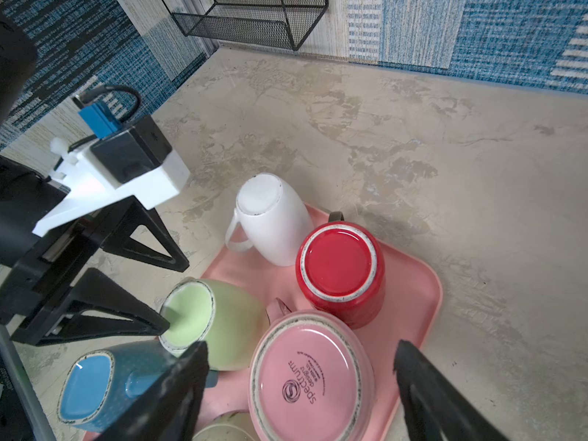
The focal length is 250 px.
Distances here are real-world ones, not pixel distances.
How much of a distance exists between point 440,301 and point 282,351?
6.98 inches

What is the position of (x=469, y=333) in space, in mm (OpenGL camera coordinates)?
(177, -106, -246)

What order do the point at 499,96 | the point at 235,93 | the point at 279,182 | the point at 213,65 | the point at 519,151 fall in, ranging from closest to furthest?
the point at 279,182 < the point at 519,151 < the point at 499,96 < the point at 235,93 < the point at 213,65

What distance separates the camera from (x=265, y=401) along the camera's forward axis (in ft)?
0.541

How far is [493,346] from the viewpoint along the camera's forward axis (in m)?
0.236

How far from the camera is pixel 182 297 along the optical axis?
232 millimetres

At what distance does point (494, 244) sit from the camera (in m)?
0.276

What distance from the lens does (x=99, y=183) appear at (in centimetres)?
15.9

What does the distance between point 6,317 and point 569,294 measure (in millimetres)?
462

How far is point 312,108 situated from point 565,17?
14.18 inches

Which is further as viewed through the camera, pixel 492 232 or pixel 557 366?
pixel 492 232

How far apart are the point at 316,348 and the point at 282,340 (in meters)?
0.025

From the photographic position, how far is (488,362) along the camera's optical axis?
0.232 meters

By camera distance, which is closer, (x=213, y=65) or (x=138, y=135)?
(x=138, y=135)

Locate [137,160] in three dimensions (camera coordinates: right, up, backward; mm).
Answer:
(-91, 33, -147)

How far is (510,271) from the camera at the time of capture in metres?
0.260

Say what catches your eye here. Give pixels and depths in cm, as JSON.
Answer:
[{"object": "pink mug", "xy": [308, 381], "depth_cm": 16.5}]

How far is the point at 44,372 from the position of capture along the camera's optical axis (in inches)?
14.19
